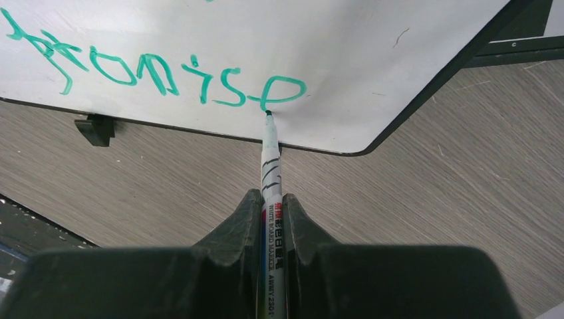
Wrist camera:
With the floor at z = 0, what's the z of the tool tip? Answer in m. To bring its tips level with the floor, the hand must descend 0.107 m.
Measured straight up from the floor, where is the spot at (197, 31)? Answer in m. Relative to the floor, the height of the spot at (197, 31) is 0.108 m.
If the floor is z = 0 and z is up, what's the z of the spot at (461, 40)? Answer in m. Relative to the floor, the height of the spot at (461, 40) is 0.124 m.
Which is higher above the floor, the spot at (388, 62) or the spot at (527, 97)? The one that's higher is the spot at (388, 62).
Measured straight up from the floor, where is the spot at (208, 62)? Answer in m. The spot at (208, 62) is 0.094 m above the floor.
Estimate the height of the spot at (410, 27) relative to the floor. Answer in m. Measured up from the floor, the spot at (410, 27) is at 0.125 m.
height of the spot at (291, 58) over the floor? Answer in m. Relative to the floor, the height of the spot at (291, 58) is 0.104 m.
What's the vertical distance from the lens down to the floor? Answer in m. The lens's height over the floor is 0.236 m.
